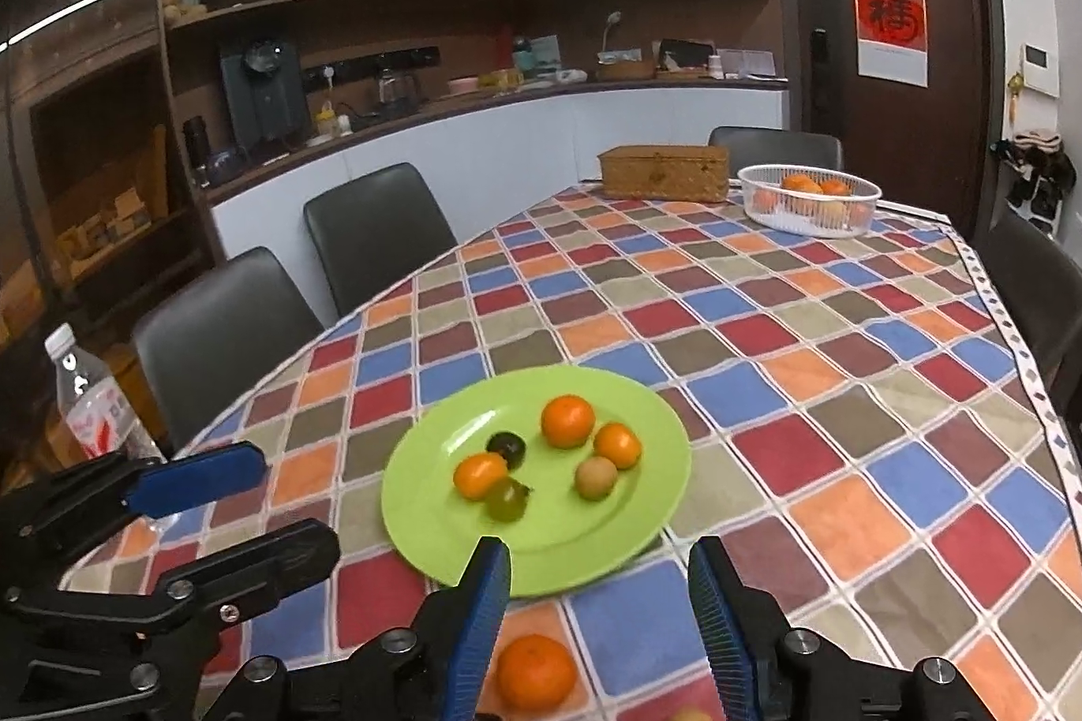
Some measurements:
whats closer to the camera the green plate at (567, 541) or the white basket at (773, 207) green plate
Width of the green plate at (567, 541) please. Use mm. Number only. 216
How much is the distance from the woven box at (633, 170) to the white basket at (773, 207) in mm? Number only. 322
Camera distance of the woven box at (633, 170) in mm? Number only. 890
